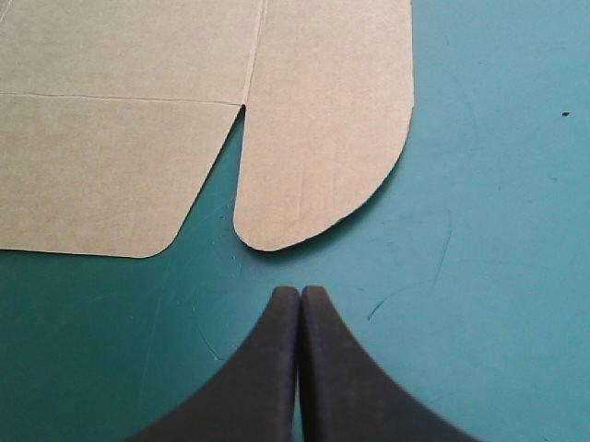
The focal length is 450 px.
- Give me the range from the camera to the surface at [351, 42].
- Approx. 282 mm.
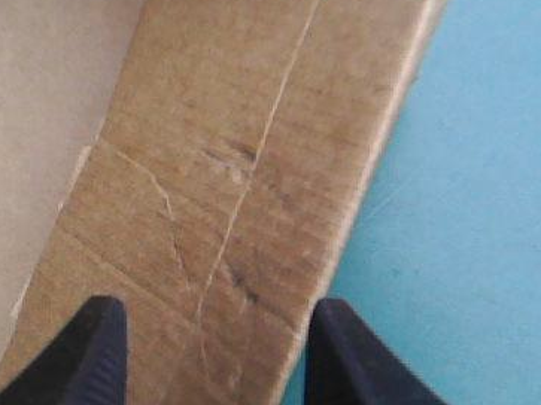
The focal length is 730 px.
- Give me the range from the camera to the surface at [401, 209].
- Approx. 278 mm.
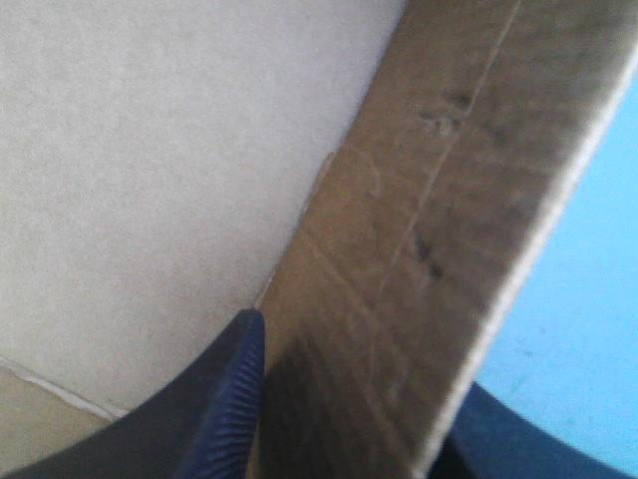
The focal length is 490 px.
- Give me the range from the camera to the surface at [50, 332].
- Approx. 176 mm.
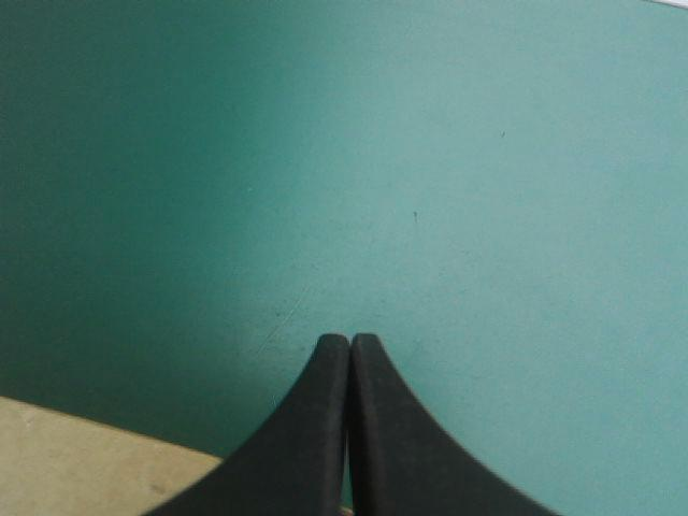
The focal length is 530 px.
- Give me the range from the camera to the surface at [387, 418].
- Approx. 84 mm.
